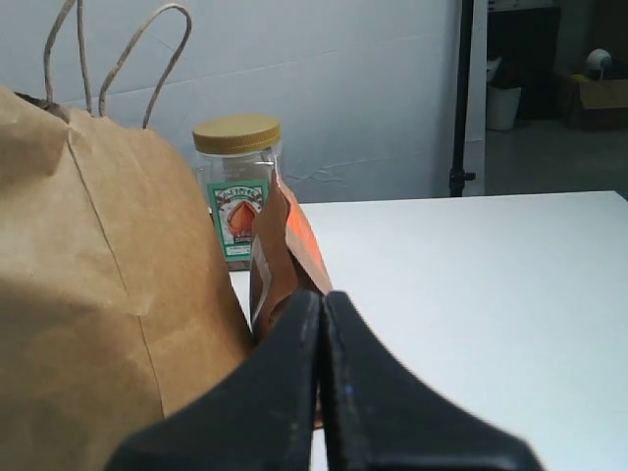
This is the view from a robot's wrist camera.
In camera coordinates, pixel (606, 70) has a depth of 3.09 meters.
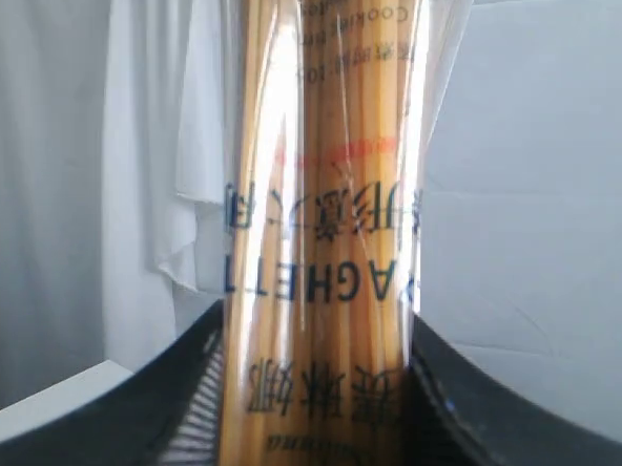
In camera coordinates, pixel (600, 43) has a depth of 0.66 meters.
